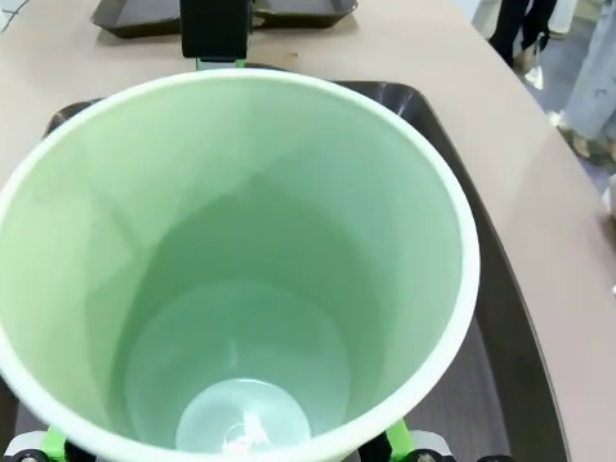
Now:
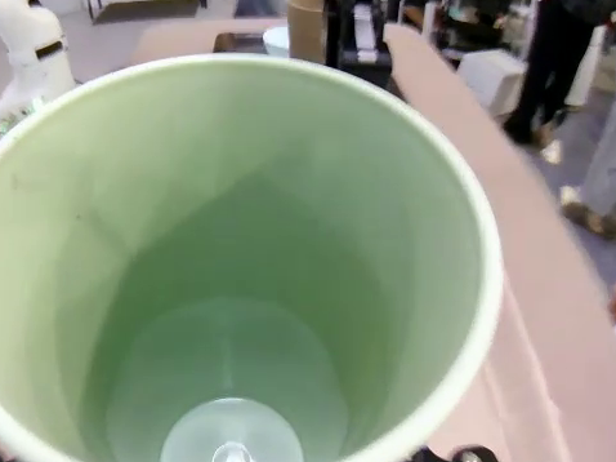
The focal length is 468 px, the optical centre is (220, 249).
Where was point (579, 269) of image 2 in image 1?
[557, 142]
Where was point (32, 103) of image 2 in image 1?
out of view
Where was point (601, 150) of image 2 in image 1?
[585, 71]
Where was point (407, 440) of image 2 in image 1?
on the gripper
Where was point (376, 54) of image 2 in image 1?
out of view
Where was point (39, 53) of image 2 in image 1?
out of view
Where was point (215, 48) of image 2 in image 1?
out of view
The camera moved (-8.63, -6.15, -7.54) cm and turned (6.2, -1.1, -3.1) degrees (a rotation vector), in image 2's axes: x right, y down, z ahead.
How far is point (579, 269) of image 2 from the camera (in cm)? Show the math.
Match in image 1: (557, 142)
Lens distortion: too large to triangulate
Estimated depth ≈ 39.9 cm
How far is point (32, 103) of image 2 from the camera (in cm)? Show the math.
Match in image 1: out of view, so can't triangulate
Estimated depth ≈ 81.8 cm
